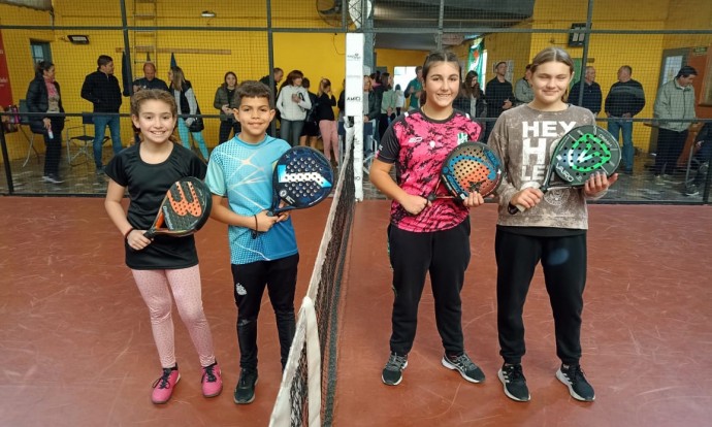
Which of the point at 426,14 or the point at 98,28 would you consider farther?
the point at 426,14

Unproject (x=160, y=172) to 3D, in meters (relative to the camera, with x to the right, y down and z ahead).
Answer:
(-0.90, -0.19, 2.44)

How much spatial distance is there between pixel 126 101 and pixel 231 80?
13.0 ft

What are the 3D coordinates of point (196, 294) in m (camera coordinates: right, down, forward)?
(-0.79, 0.40, 2.61)

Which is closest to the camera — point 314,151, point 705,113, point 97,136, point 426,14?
point 314,151

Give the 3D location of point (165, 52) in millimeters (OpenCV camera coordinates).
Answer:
(-4062, -3446, 11258)

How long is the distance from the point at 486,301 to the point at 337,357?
1.34 meters

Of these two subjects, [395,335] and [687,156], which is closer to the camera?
[395,335]

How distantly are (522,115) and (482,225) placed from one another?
3.65 meters

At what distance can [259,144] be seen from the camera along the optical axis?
8.04 ft

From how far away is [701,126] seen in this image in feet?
27.6

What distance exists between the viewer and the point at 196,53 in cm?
1123

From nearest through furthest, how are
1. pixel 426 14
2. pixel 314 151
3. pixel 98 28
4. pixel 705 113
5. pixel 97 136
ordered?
pixel 314 151 < pixel 98 28 < pixel 97 136 < pixel 705 113 < pixel 426 14

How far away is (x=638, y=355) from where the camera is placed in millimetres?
3229

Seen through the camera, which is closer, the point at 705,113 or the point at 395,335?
the point at 395,335

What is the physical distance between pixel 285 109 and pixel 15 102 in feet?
18.5

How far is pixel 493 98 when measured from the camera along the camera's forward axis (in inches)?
344

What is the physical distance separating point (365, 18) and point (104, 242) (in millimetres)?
4114

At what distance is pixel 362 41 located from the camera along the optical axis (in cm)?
657

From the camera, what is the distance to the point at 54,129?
27.1 ft

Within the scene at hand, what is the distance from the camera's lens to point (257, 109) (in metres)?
2.37

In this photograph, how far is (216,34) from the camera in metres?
11.5

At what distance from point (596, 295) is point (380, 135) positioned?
7.55 meters
